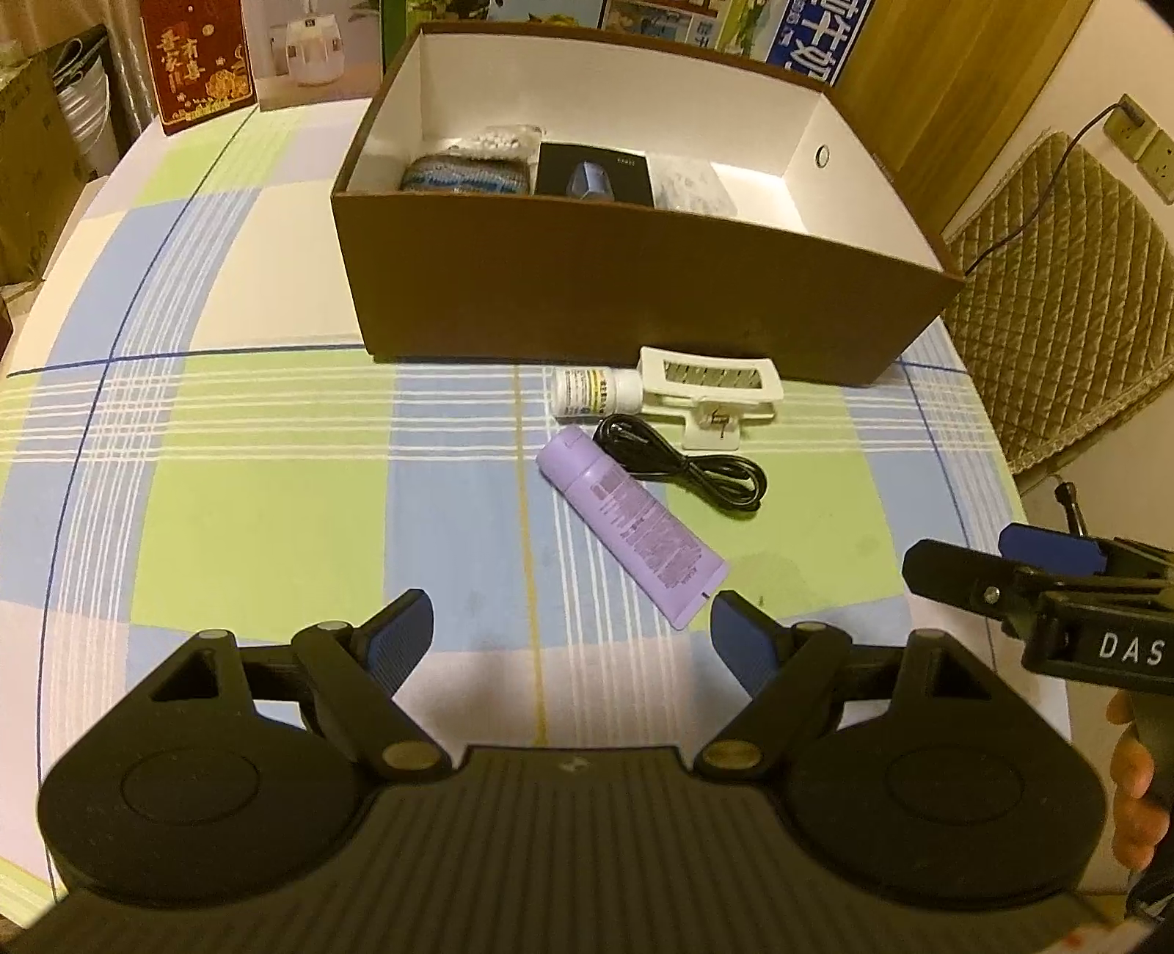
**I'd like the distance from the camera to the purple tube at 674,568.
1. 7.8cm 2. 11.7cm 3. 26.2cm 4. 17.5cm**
3

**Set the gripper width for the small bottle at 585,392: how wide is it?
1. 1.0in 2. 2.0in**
1

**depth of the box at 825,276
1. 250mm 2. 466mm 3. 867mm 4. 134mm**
1

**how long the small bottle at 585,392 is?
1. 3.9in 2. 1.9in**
2

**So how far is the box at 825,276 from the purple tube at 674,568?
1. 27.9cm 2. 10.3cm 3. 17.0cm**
3

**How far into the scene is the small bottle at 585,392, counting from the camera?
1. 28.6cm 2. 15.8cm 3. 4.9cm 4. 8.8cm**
1

